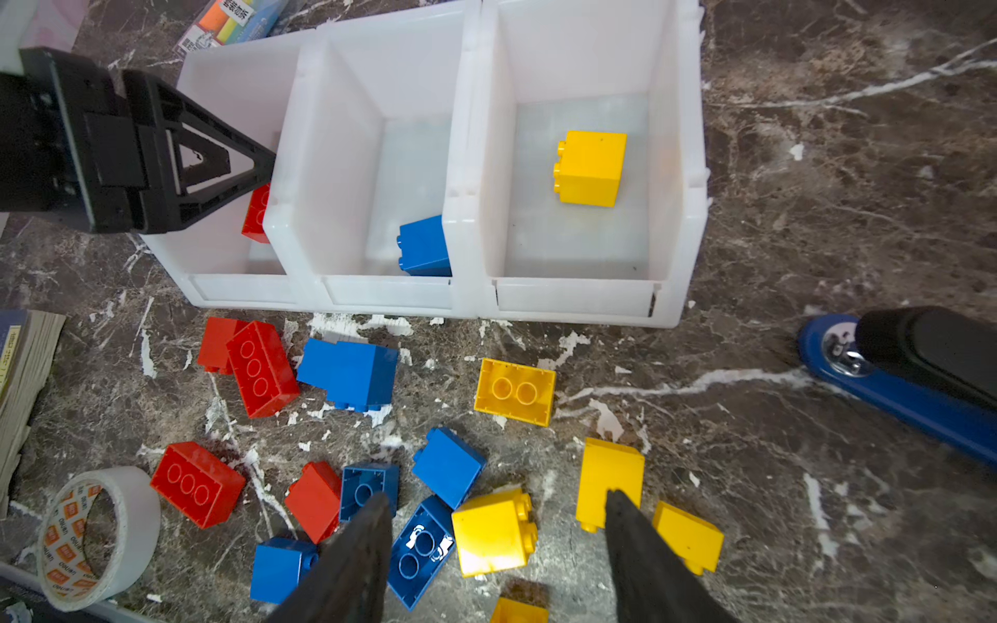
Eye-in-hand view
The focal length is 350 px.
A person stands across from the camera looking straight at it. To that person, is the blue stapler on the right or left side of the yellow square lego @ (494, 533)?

Left

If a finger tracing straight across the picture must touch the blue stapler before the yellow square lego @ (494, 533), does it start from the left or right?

Right

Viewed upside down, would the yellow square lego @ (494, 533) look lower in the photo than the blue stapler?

No

